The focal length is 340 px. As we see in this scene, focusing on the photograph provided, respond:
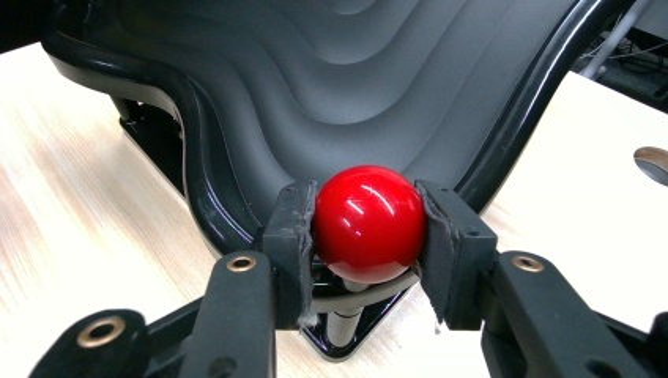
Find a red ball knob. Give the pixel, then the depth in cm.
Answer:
(371,226), 8.4 cm

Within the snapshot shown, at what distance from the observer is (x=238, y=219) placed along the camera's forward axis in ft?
0.395

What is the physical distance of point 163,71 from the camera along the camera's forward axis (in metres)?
0.170

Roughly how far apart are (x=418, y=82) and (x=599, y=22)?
6.8 centimetres

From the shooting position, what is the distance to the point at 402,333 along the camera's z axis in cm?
20.9

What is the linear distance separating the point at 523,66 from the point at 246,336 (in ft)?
0.442

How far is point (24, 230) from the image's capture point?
9.38 inches

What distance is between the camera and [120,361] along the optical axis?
51 millimetres

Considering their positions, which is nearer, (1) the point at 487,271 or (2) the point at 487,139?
(1) the point at 487,271

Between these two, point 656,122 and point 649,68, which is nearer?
point 656,122

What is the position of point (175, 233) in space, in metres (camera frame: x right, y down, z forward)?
(-0.112, 0.032, 0.242)

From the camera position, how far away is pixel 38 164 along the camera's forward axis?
274mm

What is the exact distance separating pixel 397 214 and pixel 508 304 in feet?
0.103

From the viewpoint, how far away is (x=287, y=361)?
197mm

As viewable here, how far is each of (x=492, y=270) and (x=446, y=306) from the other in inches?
0.51

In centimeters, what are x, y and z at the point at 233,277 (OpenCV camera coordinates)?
(-1.9, 1.7, 6.5)

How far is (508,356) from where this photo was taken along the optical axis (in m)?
0.065

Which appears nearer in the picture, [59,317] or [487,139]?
[487,139]
